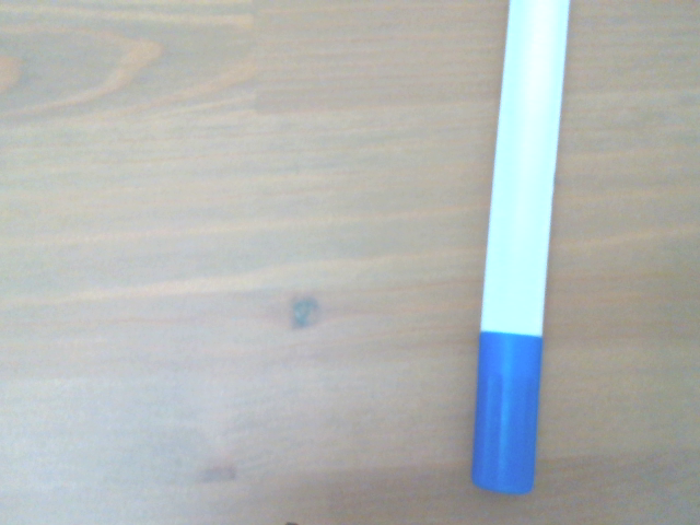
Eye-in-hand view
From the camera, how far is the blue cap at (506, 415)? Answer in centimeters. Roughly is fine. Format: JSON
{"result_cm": 16}
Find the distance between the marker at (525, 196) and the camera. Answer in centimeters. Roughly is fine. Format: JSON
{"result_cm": 17}
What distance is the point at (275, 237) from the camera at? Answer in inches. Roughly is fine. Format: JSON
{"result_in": 7}
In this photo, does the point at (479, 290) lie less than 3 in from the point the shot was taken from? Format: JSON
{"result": false}
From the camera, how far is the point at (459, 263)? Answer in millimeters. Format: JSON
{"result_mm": 177}
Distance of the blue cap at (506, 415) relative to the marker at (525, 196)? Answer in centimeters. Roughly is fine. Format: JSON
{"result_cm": 5}
